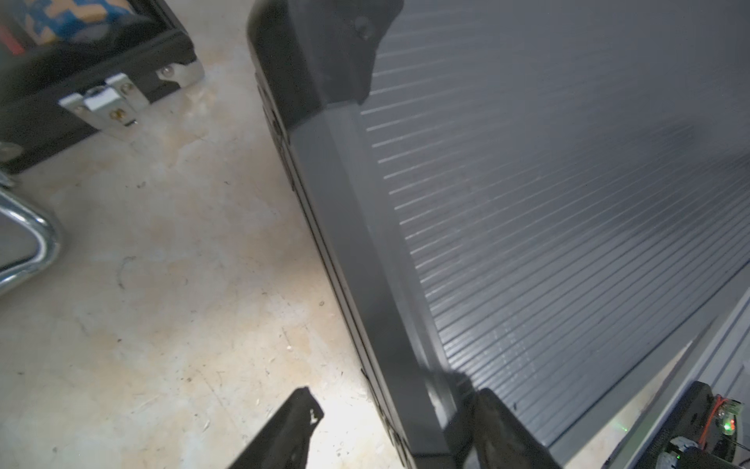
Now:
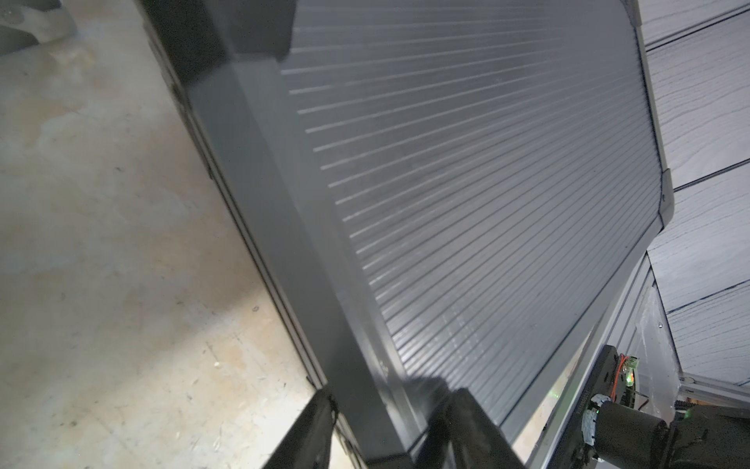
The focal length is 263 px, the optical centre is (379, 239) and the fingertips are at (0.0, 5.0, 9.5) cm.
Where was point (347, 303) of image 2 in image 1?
[404, 310]
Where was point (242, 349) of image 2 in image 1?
[309, 337]
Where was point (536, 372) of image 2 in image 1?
[594, 399]
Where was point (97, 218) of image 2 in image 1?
[211, 222]
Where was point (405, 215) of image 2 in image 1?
[463, 234]
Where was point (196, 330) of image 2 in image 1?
[275, 317]
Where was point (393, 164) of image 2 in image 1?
[454, 186]
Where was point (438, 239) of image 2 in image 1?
[495, 258]
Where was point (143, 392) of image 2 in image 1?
[235, 363]
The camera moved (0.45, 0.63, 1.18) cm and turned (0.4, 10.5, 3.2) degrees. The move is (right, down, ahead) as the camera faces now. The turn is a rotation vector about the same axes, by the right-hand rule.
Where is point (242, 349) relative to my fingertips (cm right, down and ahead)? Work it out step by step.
In image 1: (309, 337)
Lens distortion: small
Without the rotation = (309, 337) rotated by (-0.4, -10.5, -3.2) degrees = (260, 351)
Disparity in x = 260 - 242 = 18 px
Pixels from centre = 260 - 379 = -119 px
Depth = (focal length * move right - pixels from centre * move ahead) / disparity = (263 * 0.45 - (-119) * 1.18) / 18 = (118.35 - (-140.42)) / 18 = 258.77 / 18 = 14.4 cm
Right of the camera: about -7.6 cm
Down from the camera: about 5.6 cm
From the fingertips = (right, down, depth) - fingertips = (-7.6, 5.6, 14.4) - (0.0, 5.0, 9.5) = (-7.6, 0.6, 4.9) cm
Between the fingers? no
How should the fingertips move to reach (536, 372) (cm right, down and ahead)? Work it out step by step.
In image 1: (594, 399)
Lens distortion: small
Without the rotation = (594, 399) rotated by (-0.4, -10.5, -3.2) degrees = (531, 373)
Disparity in x = 531 - 536 = -5 px, too small to triangulate
Depth by eye: about 10.9 cm
Right of the camera: about 6.5 cm
Down from the camera: about 5.1 cm
From the fingertips = (right, down, depth) - fingertips = (6.5, 5.1, 10.9) - (0.0, 5.0, 9.5) = (6.5, 0.1, 1.4) cm
Between the fingers? no
